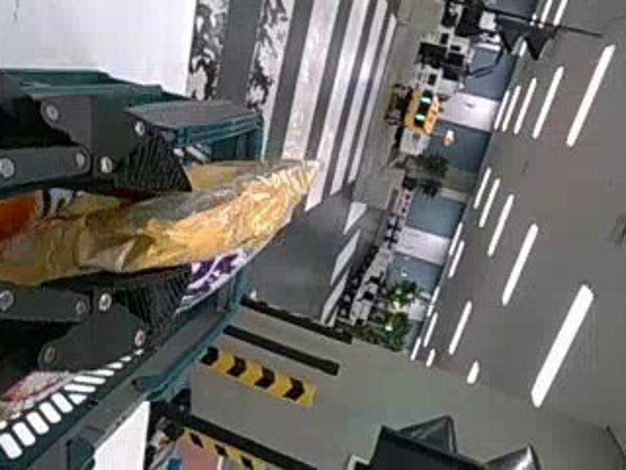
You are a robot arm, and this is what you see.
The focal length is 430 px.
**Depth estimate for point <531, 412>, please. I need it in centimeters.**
Roughly 275.8 cm.

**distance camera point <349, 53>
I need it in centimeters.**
Estimated at 387.7 cm.

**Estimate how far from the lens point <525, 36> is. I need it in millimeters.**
Maybe 5213 mm.

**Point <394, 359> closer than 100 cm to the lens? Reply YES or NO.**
NO

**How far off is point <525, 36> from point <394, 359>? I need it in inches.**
Looks like 179.1 in.

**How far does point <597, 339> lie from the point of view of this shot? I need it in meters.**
Its depth is about 3.265 m.

